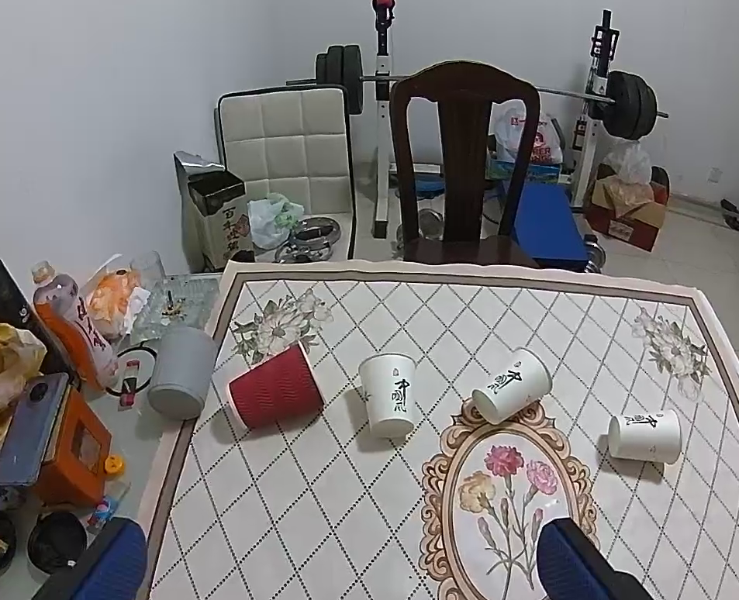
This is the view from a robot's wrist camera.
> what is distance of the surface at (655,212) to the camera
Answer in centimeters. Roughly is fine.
203 cm.
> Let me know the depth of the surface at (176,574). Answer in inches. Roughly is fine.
17 in.
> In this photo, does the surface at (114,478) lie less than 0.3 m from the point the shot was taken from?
No.
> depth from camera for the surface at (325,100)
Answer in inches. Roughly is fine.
53 in.
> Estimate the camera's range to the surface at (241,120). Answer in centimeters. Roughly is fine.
139 cm.
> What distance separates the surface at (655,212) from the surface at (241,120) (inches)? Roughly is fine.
75 in.
